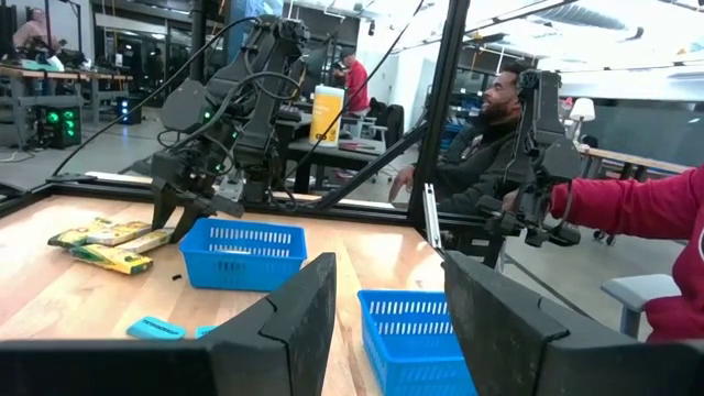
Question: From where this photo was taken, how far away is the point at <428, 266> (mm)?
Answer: I'd say 626 mm.

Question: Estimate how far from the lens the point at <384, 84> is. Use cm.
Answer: Estimated at 403.1 cm.

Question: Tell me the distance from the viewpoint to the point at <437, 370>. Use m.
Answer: The depth is 0.300 m.

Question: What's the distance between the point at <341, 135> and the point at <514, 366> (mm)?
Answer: roughly 1530 mm

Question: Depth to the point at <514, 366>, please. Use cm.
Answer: Around 6.7 cm.

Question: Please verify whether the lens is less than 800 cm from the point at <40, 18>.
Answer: yes

